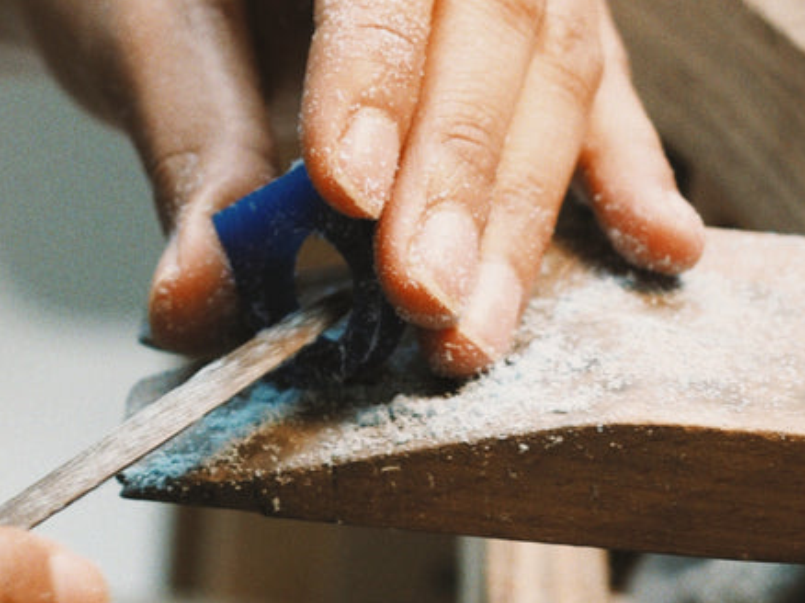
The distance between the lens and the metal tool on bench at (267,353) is 0.407 m.
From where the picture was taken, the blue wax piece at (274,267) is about 0.423 m away.
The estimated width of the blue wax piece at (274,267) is 0.021 m.
